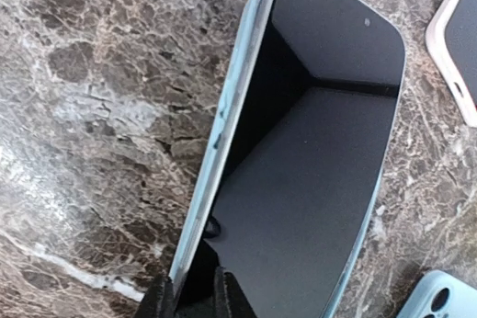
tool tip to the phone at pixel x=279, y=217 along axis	1.8 centimetres.
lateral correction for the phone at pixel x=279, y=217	Right 3.0 centimetres.
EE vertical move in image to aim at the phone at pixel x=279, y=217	Up.
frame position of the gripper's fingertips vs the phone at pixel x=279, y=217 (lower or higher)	Lower.
